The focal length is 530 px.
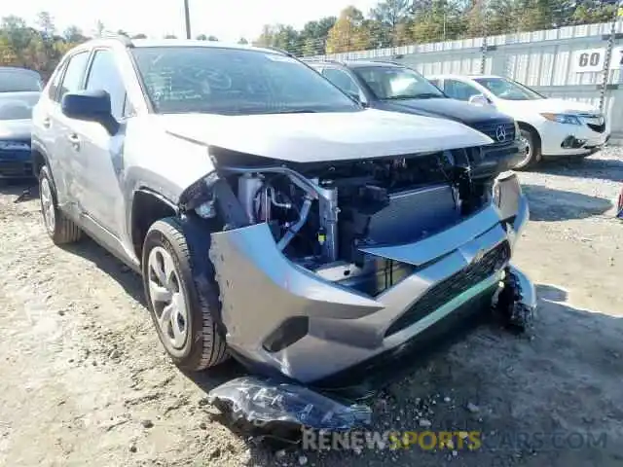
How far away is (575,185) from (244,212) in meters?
7.35

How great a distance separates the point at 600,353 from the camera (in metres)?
3.19

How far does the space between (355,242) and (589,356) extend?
1.79m

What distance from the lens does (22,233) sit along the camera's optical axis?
5707 millimetres

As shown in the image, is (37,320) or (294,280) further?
(37,320)

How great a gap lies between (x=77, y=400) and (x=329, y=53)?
77.7 feet

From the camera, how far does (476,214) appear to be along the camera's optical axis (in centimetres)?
277

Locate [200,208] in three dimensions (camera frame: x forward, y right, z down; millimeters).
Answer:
(2420, -506, -113)

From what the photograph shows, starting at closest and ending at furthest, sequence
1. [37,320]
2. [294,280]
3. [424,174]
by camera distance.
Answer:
[294,280] < [424,174] < [37,320]

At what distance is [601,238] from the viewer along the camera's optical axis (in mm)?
5492

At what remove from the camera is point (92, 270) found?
4504 millimetres

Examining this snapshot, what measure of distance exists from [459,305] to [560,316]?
1.41 meters

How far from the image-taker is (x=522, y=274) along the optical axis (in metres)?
3.49

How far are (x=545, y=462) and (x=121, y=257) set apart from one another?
2688mm

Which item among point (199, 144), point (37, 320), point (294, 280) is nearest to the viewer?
point (294, 280)

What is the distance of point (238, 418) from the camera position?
224 cm

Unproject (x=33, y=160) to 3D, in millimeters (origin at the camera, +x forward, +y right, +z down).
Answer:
(5156, -2686, -710)

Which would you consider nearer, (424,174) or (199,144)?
(199,144)

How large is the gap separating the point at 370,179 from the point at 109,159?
1.63 metres

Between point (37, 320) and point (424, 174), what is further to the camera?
point (37, 320)

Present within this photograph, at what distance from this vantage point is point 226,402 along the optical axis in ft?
7.61

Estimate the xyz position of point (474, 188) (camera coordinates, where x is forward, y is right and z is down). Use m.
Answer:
(3.12, 0.95, -0.26)

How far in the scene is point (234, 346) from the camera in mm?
2432
